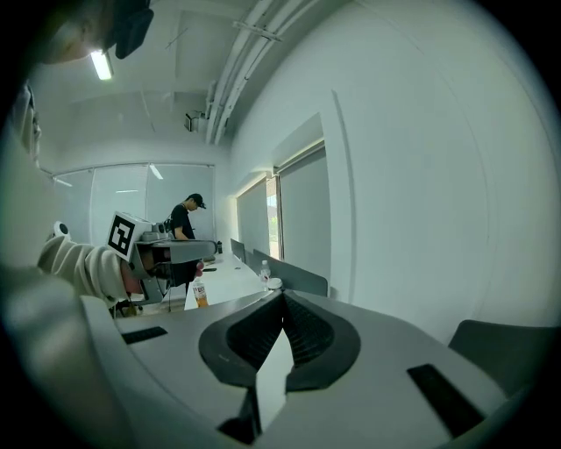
How big is the depth gap between the person at <185, 220> and point <273, 157>?
From the camera, the person at <185, 220> is more distant than point <273, 157> by 37.4 cm.
How big is the depth gap between point <312, 141> and point <330, 179>?
From the camera, point <312, 141> is more distant than point <330, 179> by 27.4 cm.
How big is the depth gap between point <238, 206> and point <283, 152>?
From the camera, point <238, 206> is more distant than point <283, 152> by 131.0 cm.
